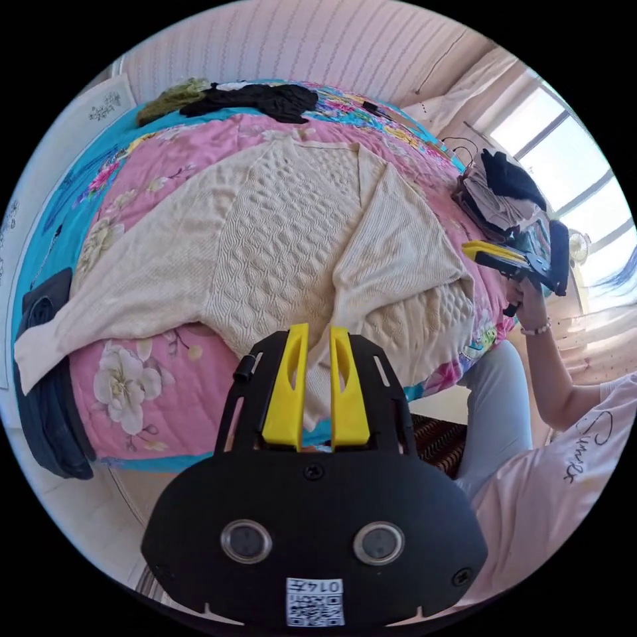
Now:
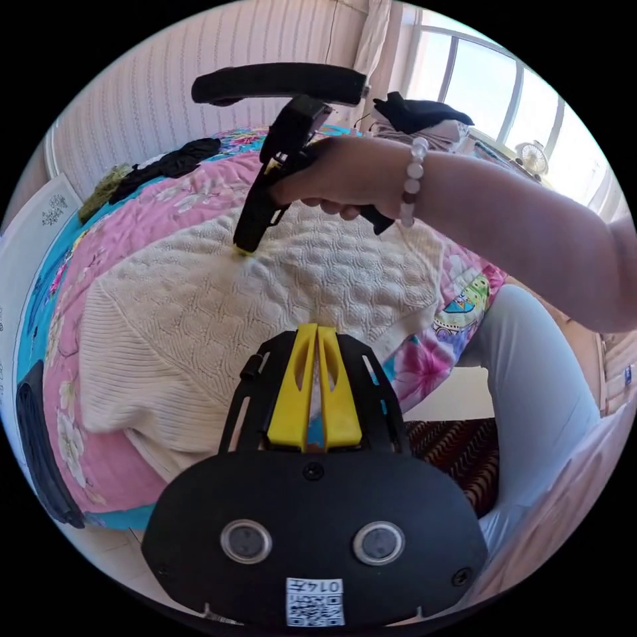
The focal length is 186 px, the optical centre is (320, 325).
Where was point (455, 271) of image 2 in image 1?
[482, 320]
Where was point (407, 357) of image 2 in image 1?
[442, 365]
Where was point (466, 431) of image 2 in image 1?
[441, 428]
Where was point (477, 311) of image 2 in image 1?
[483, 351]
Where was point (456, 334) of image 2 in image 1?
[467, 361]
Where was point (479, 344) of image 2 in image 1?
[473, 371]
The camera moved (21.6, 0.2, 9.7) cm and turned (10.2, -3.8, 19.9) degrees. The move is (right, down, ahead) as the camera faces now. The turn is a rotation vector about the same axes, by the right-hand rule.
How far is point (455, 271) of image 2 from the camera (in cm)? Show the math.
In image 1: (482, 320)
Lens distortion: too large to triangulate
Depth ≈ 31.9 cm
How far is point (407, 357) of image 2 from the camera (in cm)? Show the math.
In image 1: (442, 365)
Lens distortion: too large to triangulate
Depth ≈ 25.5 cm
